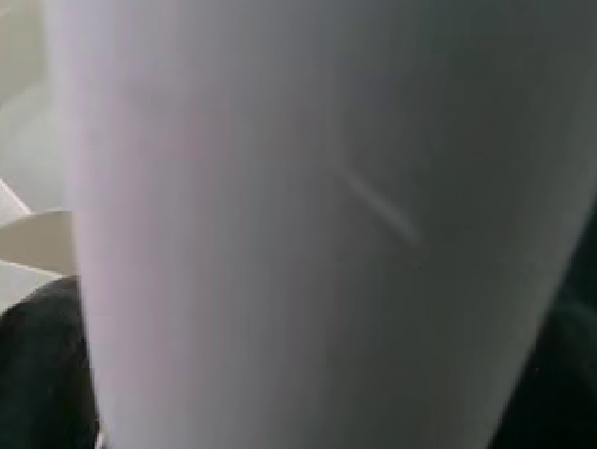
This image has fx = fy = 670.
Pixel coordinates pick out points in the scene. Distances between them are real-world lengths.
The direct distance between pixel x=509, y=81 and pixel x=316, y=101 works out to 0.5 inches.
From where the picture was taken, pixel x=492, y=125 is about 2.0 inches away.
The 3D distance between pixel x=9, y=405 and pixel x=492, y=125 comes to 1.8 inches.
